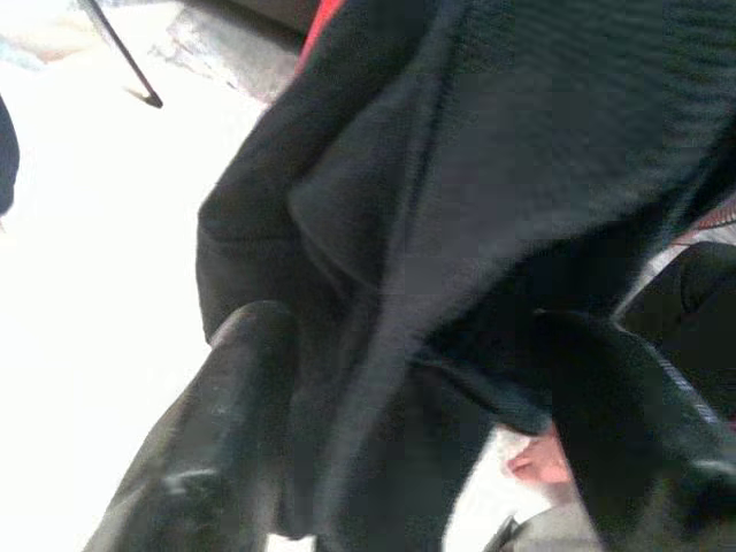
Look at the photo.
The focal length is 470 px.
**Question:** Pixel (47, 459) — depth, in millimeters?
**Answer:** 562mm

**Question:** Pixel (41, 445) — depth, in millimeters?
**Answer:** 568mm

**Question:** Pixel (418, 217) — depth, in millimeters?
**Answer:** 80mm

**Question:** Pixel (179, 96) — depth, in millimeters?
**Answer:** 970mm

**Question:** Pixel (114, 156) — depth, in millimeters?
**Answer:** 838mm

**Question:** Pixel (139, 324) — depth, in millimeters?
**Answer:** 693mm

